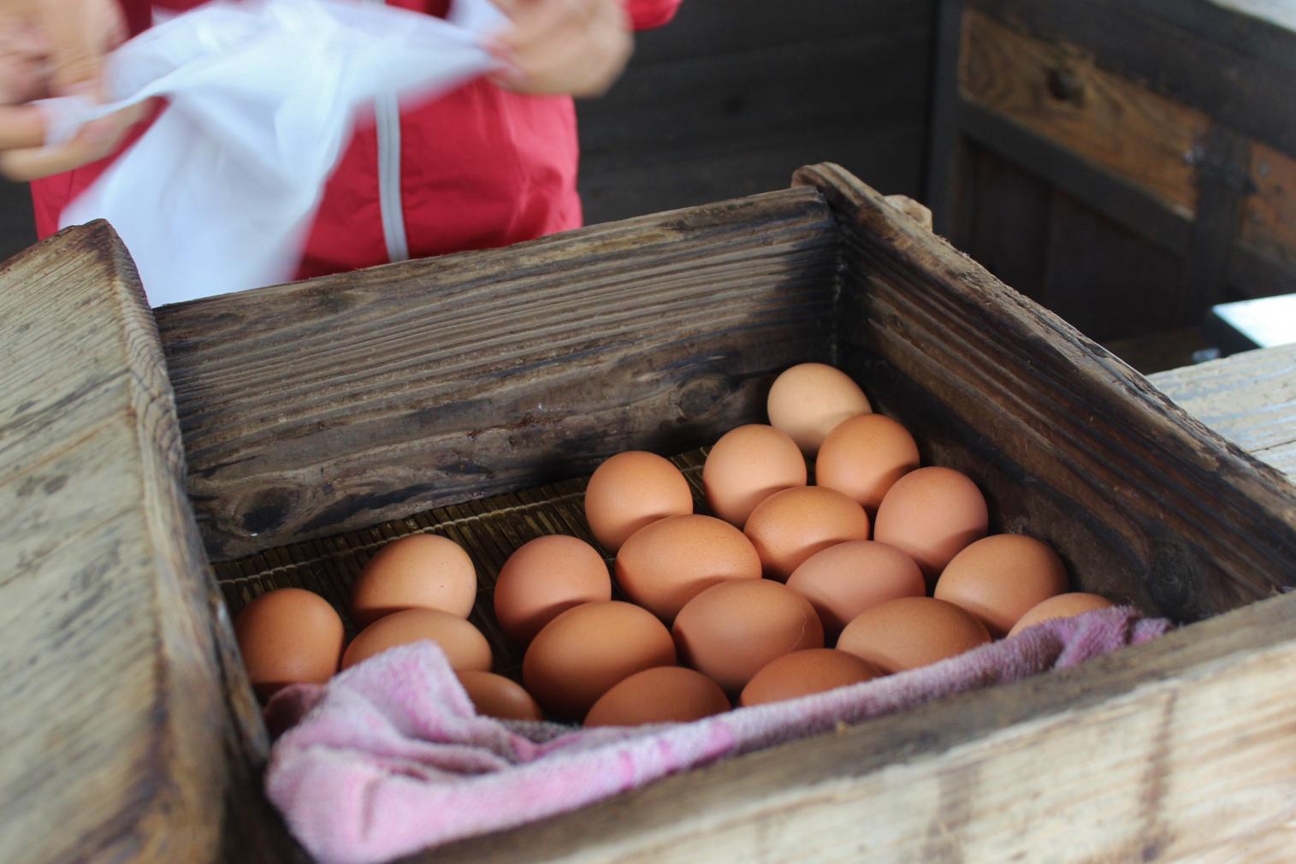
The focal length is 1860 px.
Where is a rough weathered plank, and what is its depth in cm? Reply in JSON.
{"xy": [493, 365], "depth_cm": 80.0}
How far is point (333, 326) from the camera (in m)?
0.77
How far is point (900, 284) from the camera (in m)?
0.81
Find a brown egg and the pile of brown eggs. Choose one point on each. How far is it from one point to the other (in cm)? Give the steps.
Brown egg: at (593, 654), depth ~ 69.6 cm
Pile of brown eggs: at (707, 576), depth ~ 73.7 cm
Difference in the image plane ~ 5.1 cm
Depth difference = 73.7 - 69.6 = 4.1 cm
Total distance = sqrt(difference in the image plane**2 + depth difference**2) = sqrt(5.1**2 + 4.1**2) = 6.5 cm
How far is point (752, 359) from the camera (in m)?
0.85
